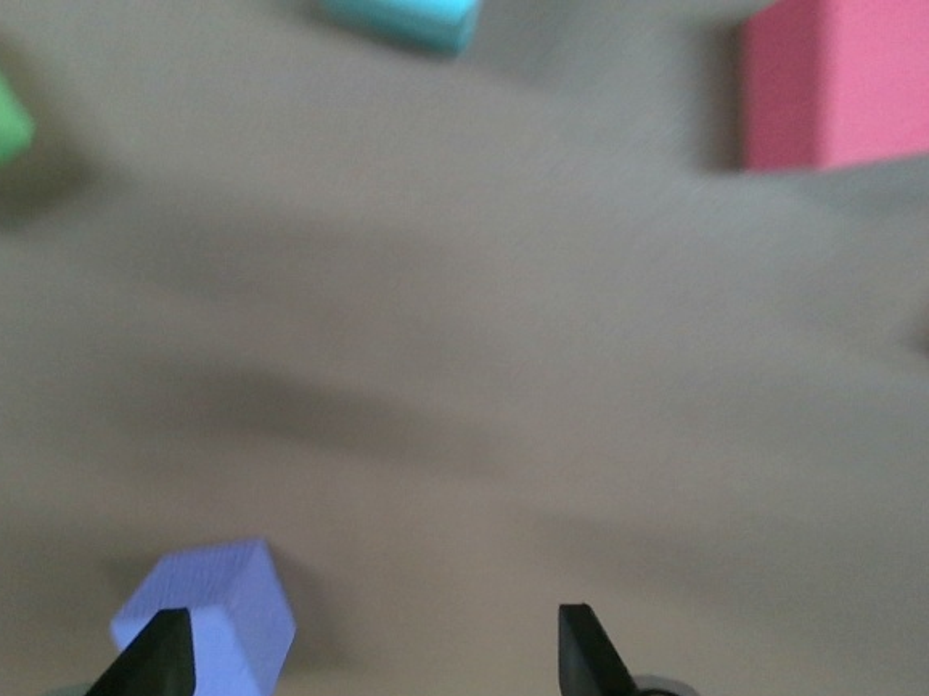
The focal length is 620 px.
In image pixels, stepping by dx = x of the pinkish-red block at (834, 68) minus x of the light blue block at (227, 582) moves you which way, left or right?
right

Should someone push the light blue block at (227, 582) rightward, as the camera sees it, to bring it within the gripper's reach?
yes

